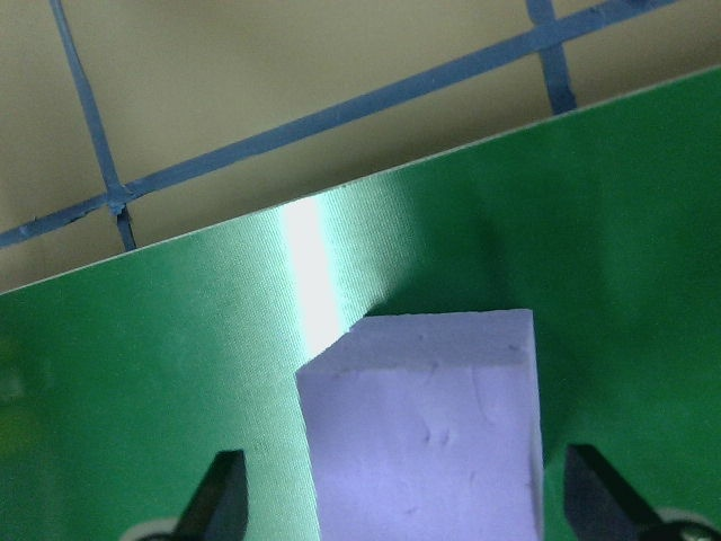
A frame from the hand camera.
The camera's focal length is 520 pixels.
> What's the depth to the spot at x=144, y=42?
roughly 0.280 meters
> How far away from the viewer does the spot at x=548, y=51 sit?
roughly 0.222 meters
> I want the depth gap: how far behind the spot at x=170, y=429 is the spot at x=224, y=79?
roughly 0.043 meters
> Give me the depth of the spot at x=123, y=138.
roughly 0.294 meters
